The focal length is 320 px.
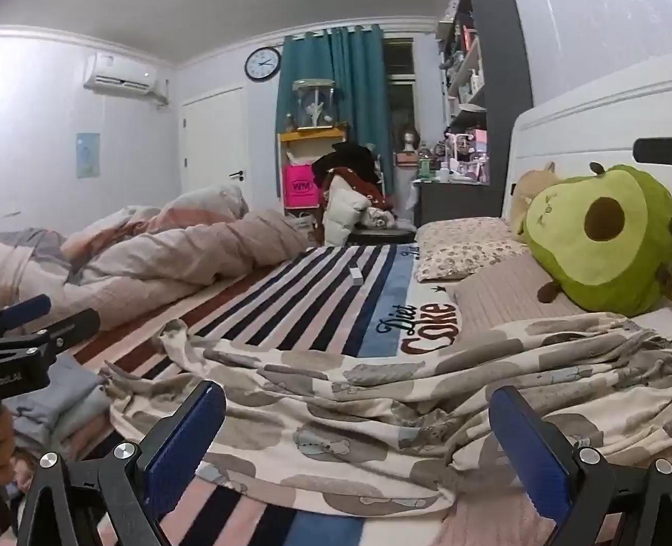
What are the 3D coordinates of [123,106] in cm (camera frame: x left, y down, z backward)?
(215.1, -171.6, -232.2)

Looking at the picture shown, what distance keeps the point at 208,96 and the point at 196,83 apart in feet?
0.950

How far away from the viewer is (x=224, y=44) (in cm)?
286.2

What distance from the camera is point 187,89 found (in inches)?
122.89

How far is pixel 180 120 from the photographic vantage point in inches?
126.14

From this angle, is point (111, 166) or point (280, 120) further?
point (280, 120)

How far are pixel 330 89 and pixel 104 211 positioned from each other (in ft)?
8.206

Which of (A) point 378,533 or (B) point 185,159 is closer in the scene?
(A) point 378,533

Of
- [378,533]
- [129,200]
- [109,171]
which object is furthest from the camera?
[129,200]

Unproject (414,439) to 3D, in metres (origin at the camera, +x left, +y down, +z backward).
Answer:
(-0.085, 0.182, -0.307)

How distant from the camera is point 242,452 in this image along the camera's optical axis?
355mm

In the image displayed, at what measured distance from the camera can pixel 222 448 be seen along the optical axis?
0.359 m

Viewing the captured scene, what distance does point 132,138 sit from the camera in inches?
101.48

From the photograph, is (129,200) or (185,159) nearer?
(129,200)

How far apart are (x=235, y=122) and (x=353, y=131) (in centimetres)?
133.8

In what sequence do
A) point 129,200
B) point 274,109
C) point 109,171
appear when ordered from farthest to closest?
1. point 274,109
2. point 129,200
3. point 109,171

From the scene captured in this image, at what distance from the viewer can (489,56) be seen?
132.2 centimetres

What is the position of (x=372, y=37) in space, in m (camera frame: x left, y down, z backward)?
(-0.346, -2.537, -2.679)

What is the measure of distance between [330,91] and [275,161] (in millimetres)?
935

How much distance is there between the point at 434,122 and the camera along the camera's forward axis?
9.243 ft

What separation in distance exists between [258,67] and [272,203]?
163.8 cm

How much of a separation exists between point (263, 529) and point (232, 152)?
11.559 ft

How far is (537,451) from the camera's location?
7.1 cm
